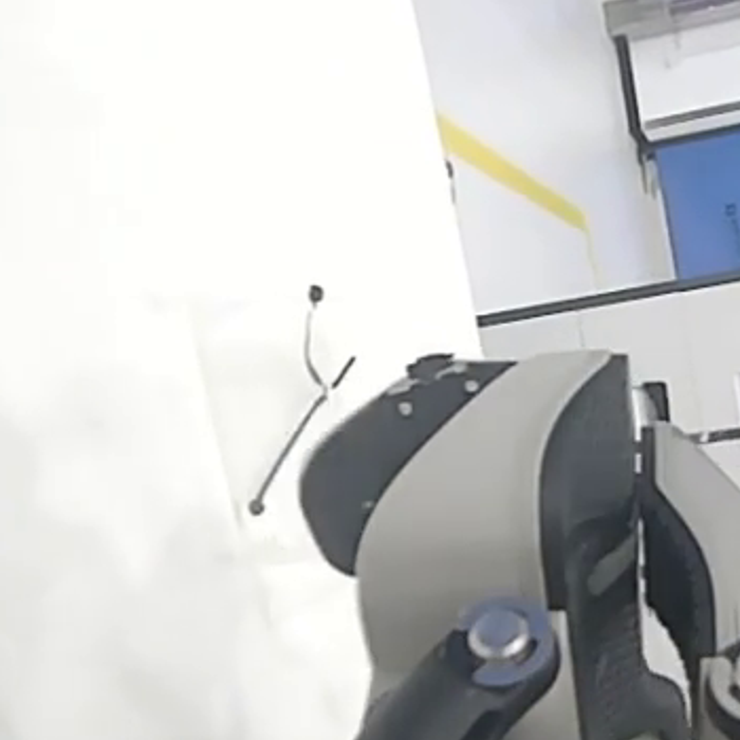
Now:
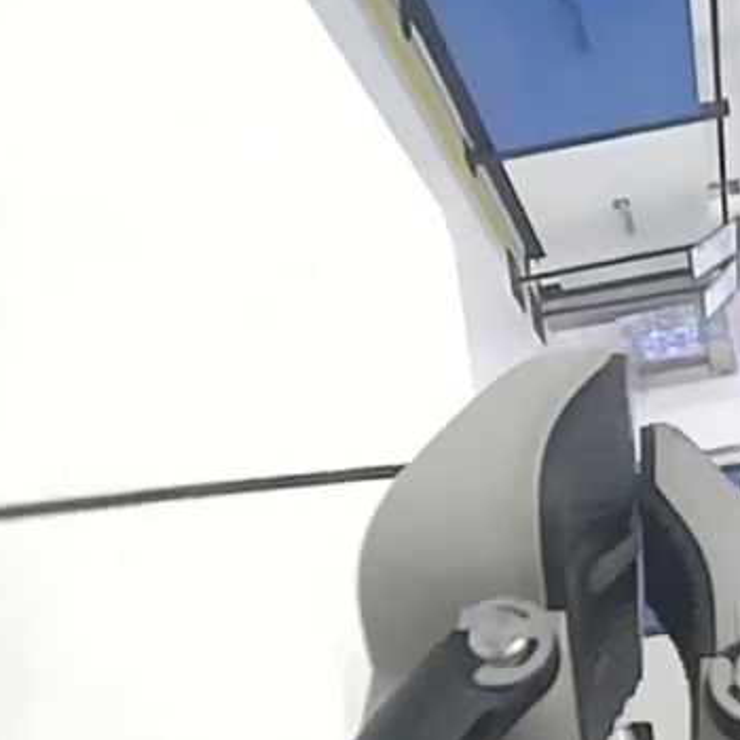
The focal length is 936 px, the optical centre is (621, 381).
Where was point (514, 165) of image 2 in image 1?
out of view
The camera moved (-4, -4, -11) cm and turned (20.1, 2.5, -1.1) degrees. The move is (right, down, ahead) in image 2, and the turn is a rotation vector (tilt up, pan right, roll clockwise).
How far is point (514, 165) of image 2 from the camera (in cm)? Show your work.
Same point in image 1: out of view, so can't triangulate
Depth by eye ~ 294.5 cm
